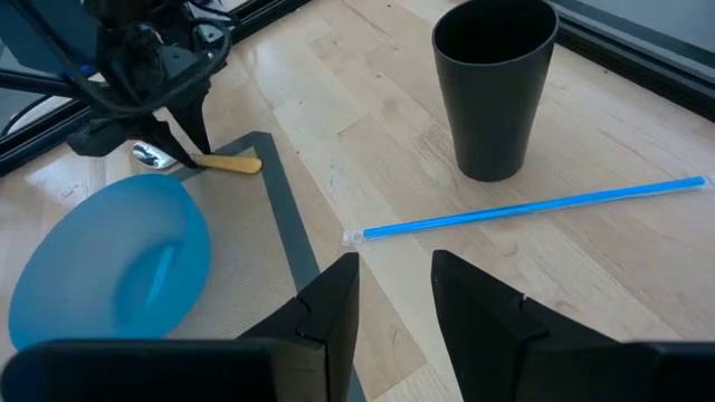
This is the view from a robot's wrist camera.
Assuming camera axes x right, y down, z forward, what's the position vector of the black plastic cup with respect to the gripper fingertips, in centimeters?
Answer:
(9.0, -14.3, 15.5)
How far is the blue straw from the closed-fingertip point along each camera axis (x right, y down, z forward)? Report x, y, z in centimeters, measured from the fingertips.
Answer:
(23.4, -3.3, 15.5)
